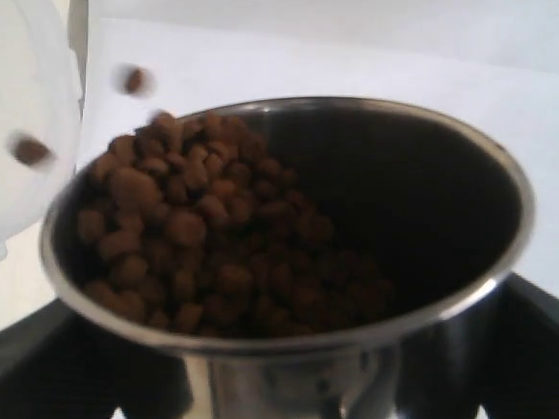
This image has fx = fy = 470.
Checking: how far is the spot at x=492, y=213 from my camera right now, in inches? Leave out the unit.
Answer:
4
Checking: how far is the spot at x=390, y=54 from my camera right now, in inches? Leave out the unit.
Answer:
12
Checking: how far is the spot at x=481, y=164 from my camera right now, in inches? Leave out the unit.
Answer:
4
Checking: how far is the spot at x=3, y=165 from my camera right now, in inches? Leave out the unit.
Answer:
14
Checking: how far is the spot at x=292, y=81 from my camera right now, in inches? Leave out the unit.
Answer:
13
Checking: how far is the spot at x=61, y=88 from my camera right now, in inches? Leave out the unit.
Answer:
15
